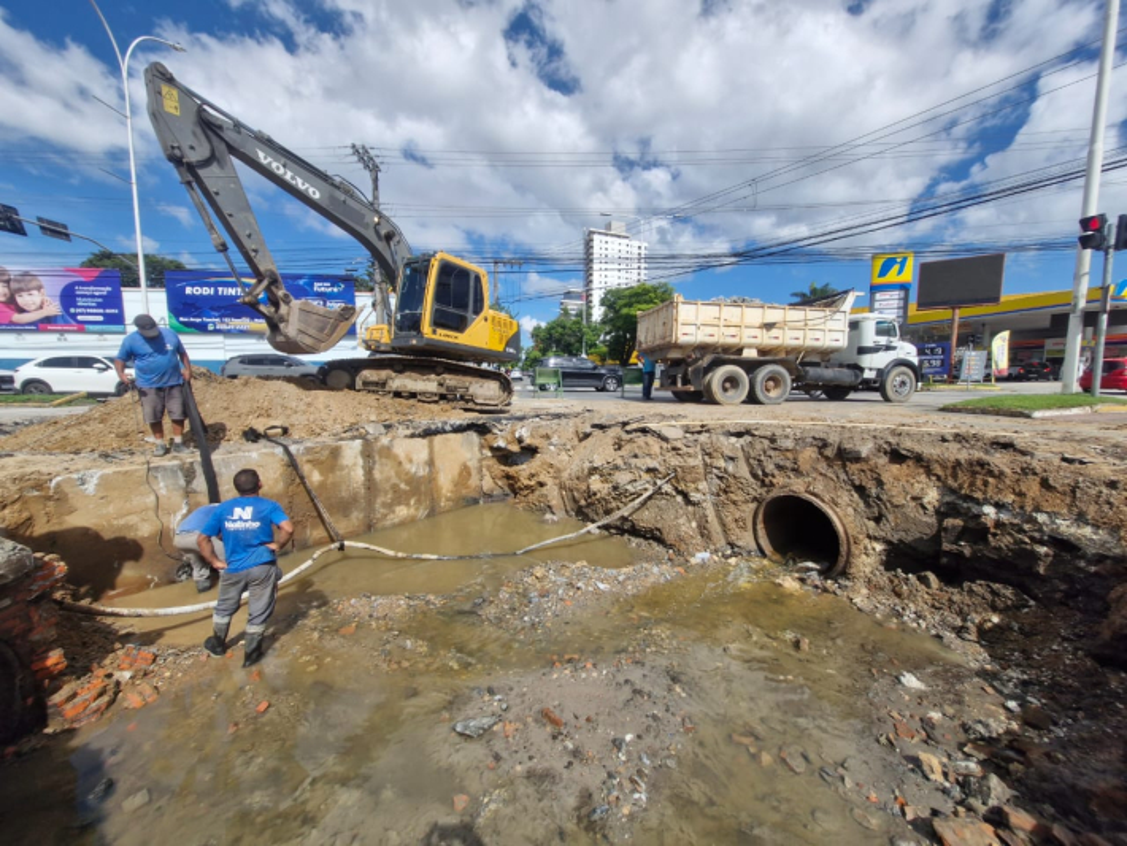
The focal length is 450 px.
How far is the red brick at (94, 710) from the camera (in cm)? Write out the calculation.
Edge pixels: (74, 727), (112, 696)
Real span: about 30.5 cm
Apparent span = sqrt((112 - 74)^2 + (727 - 696)^2) = 49 px
Depth = focal length * real span / apparent span = 450 * 30.5 / 49 = 280.1 cm
